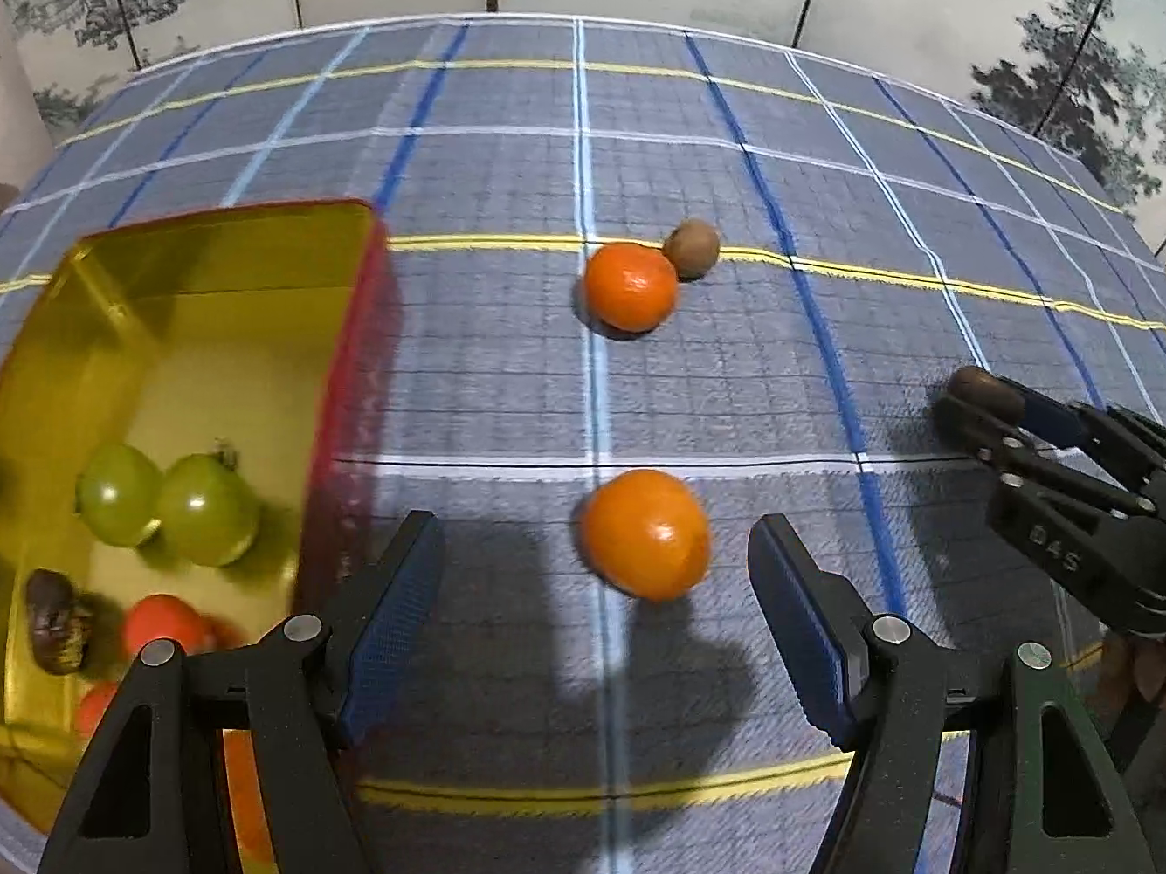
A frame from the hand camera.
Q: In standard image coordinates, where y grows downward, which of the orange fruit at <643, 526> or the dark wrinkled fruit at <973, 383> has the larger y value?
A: the orange fruit
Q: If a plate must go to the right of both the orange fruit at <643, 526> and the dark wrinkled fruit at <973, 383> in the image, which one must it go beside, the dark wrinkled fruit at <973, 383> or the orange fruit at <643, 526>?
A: the dark wrinkled fruit
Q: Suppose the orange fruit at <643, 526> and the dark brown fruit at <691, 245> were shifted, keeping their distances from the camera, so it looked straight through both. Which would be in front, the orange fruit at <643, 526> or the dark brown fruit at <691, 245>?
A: the orange fruit
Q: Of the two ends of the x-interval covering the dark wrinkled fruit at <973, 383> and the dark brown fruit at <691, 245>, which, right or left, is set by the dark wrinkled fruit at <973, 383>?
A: right
